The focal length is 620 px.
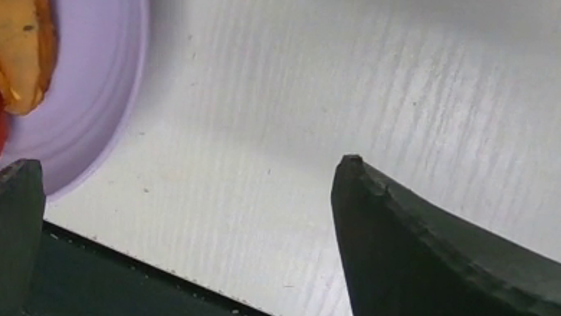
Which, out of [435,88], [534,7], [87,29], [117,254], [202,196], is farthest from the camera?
[117,254]

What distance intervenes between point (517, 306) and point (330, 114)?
17.4 centimetres

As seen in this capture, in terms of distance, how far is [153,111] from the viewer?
270mm

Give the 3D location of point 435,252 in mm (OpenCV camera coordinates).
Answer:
(22, 13, 95)

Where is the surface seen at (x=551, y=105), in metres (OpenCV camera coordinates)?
(0.088, -0.018, 0.218)

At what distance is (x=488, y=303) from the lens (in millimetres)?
79

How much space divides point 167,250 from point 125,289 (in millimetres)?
41

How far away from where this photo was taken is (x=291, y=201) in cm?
26.7

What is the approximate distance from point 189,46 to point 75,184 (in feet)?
0.25

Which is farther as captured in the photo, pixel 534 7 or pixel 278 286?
pixel 278 286

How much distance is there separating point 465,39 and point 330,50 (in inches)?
1.84

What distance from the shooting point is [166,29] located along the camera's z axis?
251 mm

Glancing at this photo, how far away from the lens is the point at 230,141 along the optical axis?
26.4 cm

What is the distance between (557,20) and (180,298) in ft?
0.68

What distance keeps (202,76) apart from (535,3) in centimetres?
12.5

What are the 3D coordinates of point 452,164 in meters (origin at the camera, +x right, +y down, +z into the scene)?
(0.061, 0.002, 0.238)

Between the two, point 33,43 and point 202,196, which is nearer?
point 33,43

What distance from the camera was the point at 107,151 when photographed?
0.25 meters

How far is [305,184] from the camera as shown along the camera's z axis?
0.26 m

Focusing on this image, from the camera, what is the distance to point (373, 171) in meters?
0.14

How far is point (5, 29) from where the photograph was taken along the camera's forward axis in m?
0.24

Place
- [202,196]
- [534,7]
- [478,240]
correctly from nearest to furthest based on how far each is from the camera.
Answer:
1. [478,240]
2. [534,7]
3. [202,196]

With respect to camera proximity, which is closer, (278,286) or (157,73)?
(157,73)
